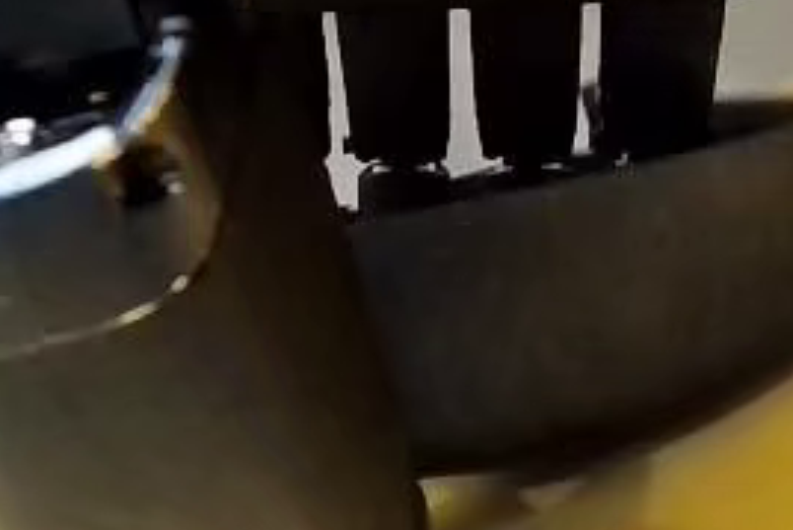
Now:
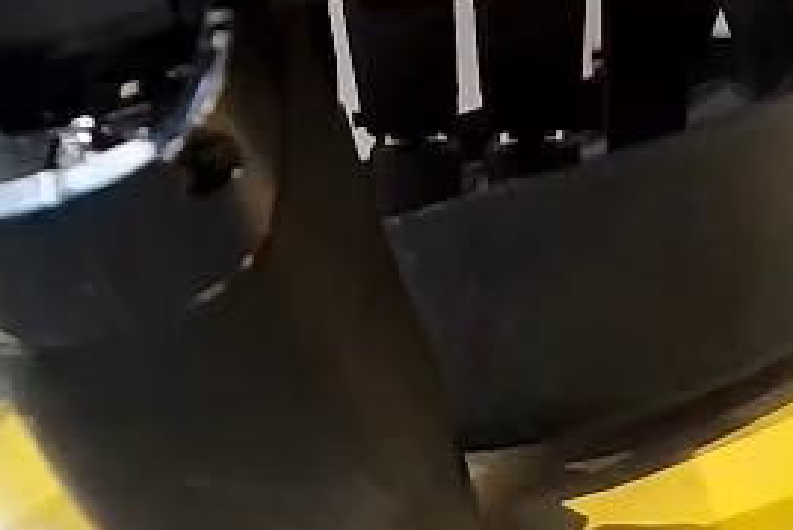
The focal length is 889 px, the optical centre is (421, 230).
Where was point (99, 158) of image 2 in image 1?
moved
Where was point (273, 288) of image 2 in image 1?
on the gripper
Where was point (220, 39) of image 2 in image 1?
on the gripper
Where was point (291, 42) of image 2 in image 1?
on the gripper
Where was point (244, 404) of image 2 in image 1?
on the gripper
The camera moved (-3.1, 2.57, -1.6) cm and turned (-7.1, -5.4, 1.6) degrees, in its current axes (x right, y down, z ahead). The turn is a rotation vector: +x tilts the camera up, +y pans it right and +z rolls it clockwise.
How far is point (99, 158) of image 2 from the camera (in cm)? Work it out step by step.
Same point in image 1: it moved, so can't triangulate
Depth ≈ 5.0 cm
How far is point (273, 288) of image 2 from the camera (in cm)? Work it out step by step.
Same point in image 1: it moves with the camera, so can't triangulate
Depth ≈ 5.5 cm
